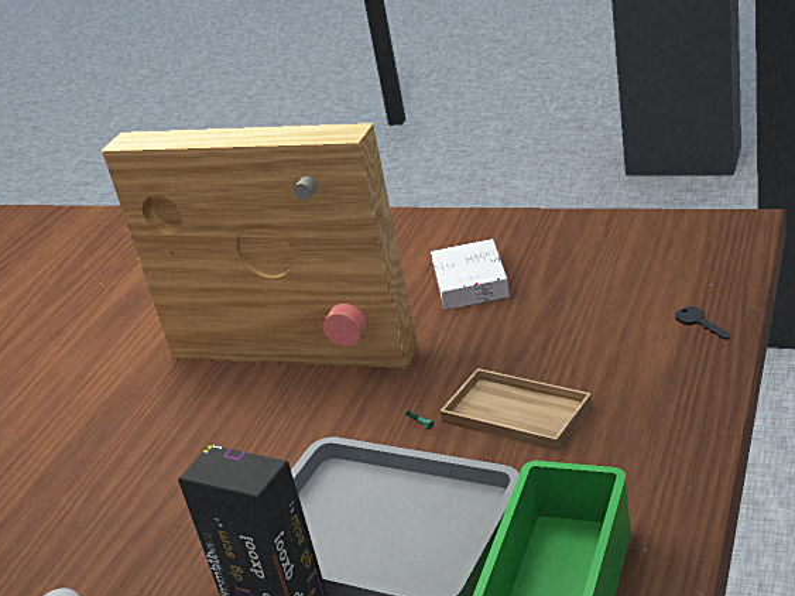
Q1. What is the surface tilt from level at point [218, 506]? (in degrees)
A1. roughly 90°

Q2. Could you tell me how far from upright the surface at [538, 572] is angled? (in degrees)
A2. roughly 90°

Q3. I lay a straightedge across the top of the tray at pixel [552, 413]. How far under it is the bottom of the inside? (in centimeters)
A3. roughly 0.8 centimeters

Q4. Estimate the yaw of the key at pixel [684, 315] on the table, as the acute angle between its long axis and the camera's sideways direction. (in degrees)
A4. roughly 61°

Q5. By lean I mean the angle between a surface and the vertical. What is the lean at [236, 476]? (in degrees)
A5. roughly 90°

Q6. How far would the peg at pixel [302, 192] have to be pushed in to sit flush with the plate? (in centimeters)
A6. roughly 1.1 centimeters

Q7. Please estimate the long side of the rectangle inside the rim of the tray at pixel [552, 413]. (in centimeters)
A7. roughly 8.6 centimeters

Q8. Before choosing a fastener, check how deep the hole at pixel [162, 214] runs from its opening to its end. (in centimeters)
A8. roughly 1.3 centimeters

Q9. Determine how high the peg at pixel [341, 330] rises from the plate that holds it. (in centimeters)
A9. roughly 1.4 centimeters

